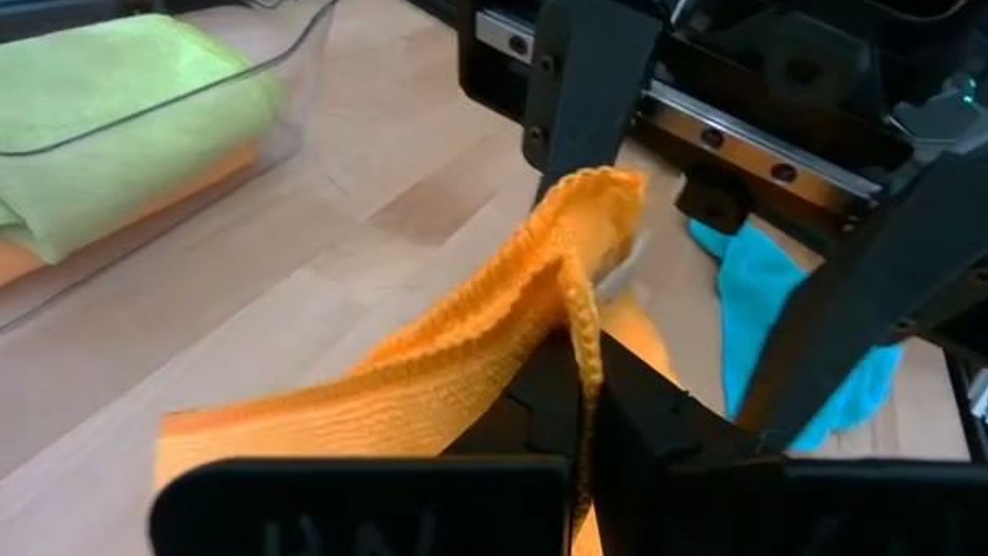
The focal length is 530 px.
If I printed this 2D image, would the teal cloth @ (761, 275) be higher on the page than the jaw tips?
Yes.
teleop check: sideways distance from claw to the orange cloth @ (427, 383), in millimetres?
Left: 31 mm.
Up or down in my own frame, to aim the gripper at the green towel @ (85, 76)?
Up.
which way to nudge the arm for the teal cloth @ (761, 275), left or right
Right.
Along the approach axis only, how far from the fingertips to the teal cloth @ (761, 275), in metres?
About 0.289 m.
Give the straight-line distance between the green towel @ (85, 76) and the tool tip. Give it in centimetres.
About 30.0 cm.
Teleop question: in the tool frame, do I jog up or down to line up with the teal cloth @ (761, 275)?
Down.
